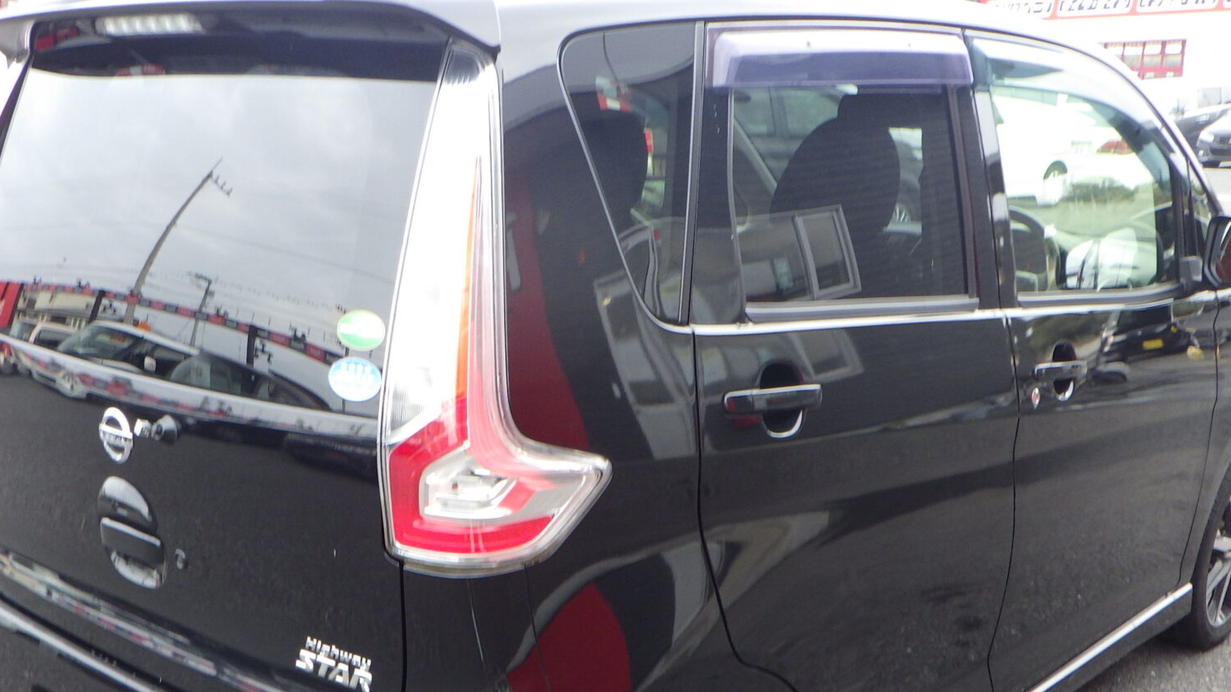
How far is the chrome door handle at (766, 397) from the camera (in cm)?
182.2
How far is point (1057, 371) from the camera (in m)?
2.48
